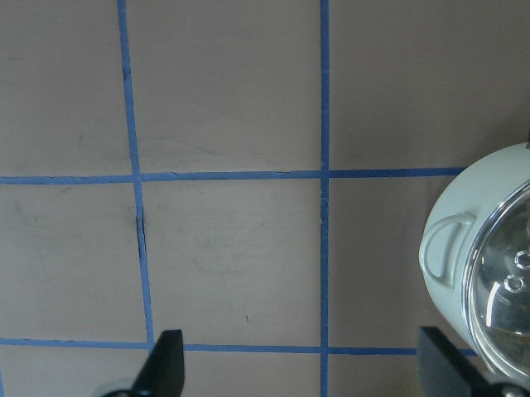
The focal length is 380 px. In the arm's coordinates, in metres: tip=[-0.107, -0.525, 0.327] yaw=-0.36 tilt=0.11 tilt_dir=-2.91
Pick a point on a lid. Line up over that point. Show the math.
Lid: pixel (498, 277)
Going straight down, the gripper lands at: (301, 202)
Error right in the image ~ 0.219 m
Error up in the image ~ -0.075 m
Image right, in the arm's axes = (cos(yaw), sin(yaw)) = (cos(-0.36), sin(-0.36)) = (0.936, -0.352)
Image up, in the arm's axes = (-sin(yaw), cos(yaw)) = (0.352, 0.936)
Move = error right * image right + error up * image up = 0.219 * (0.936, -0.352) + (-0.075) * (0.352, 0.936) = (0.179, -0.147) m
Target = tip + move = (-0.107, -0.525) + (0.179, -0.147) = (0.072, -0.672) m
Length of the move = sqrt(0.179**2 + (-0.147)**2) = 0.232 m
Lined up before moving (within 0.02 m)? 0.232 >= 0.02, so no
